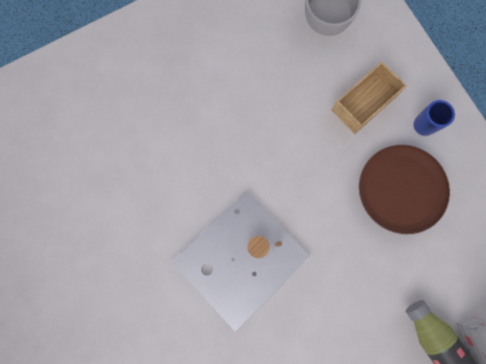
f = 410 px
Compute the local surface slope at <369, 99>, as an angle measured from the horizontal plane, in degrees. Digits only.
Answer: 0
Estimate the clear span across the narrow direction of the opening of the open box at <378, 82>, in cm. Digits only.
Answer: 4.7
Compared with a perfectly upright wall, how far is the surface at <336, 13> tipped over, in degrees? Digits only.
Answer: 90
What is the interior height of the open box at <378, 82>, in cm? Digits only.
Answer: 3.4
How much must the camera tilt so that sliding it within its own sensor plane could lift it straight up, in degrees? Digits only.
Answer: 80
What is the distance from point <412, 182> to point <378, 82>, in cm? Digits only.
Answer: 16.5
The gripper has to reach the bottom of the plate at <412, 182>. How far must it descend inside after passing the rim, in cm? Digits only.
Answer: 1.2
